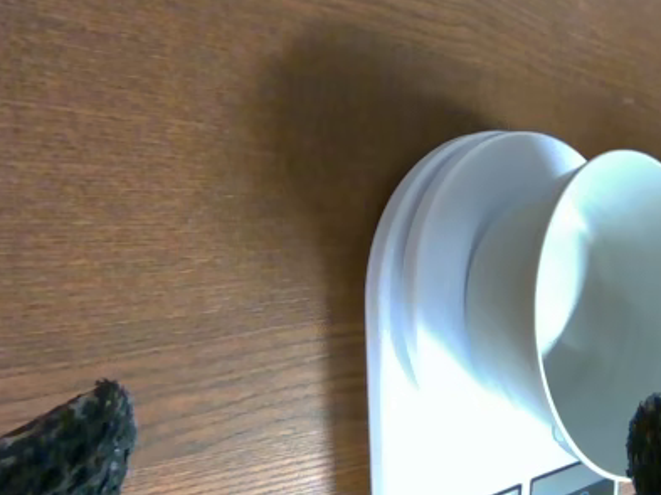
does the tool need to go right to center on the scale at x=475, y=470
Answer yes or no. Yes.
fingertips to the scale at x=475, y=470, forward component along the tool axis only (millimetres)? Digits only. 93
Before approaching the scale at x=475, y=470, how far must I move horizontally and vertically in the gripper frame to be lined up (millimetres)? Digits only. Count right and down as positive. (36, 122)
